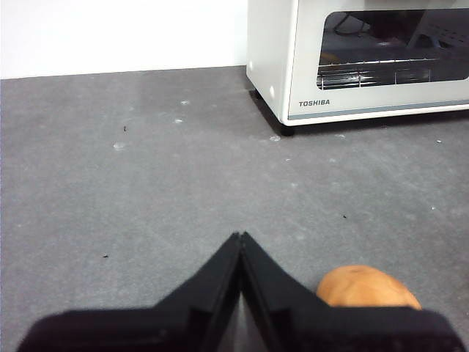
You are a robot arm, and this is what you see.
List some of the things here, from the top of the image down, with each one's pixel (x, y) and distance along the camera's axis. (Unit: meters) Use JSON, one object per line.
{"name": "white toaster oven", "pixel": [311, 61], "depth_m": 0.390}
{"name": "orange bread roll", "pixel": [356, 285], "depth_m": 0.192}

